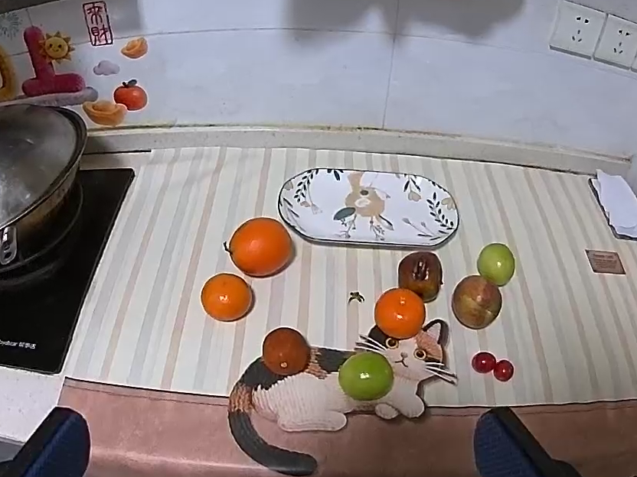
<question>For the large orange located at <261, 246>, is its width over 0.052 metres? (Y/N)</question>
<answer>Y.</answer>
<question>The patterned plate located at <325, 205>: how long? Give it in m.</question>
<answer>Approximately 0.28 metres.</answer>
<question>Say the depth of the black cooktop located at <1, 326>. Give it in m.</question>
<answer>Approximately 0.59 metres.</answer>
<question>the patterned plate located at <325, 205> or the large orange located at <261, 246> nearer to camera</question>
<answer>The large orange.</answer>
